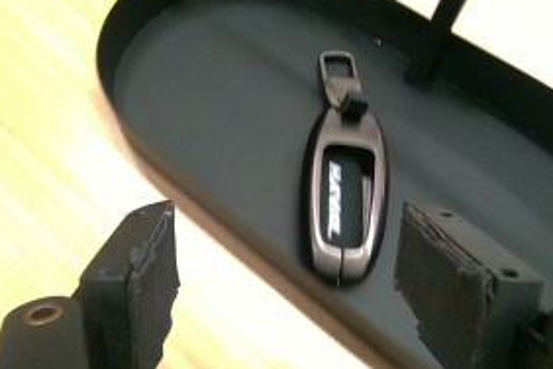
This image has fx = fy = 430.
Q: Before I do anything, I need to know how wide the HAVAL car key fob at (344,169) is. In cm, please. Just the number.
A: 3.9
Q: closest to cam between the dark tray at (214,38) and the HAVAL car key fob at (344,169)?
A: HAVAL car key fob
